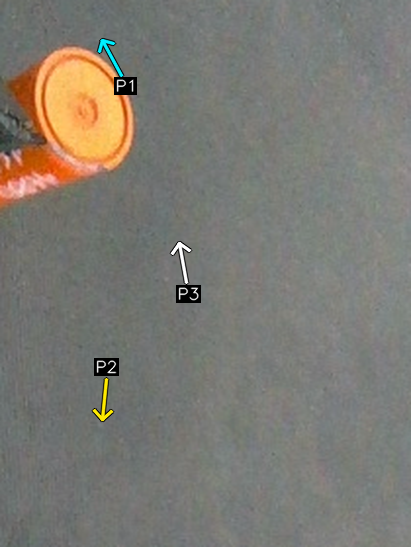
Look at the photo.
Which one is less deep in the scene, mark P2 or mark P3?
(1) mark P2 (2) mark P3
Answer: (1) mark P2
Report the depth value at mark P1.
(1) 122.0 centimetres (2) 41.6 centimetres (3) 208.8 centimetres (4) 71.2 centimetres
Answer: (2) 41.6 centimetres
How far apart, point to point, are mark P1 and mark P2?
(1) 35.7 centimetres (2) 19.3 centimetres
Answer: (2) 19.3 centimetres
